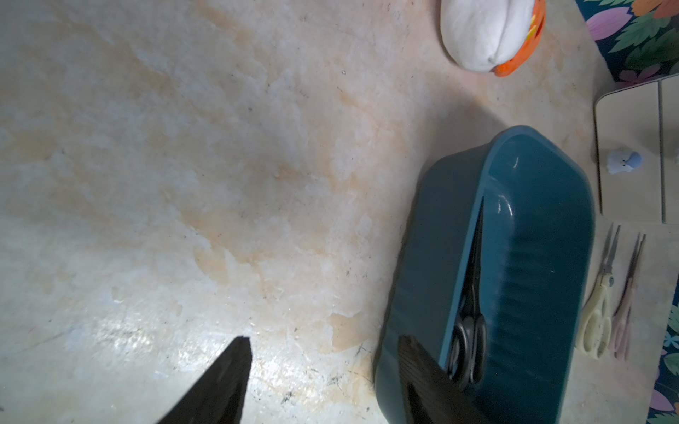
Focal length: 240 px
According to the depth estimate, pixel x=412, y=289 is 178 millimeters from the camera.
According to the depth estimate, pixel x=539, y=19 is 179 millimeters from the camera.
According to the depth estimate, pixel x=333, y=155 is 177 millimeters from the camera.
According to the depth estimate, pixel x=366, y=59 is 185 millimeters from the camera.
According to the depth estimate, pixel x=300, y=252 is 170 millimeters from the camera.
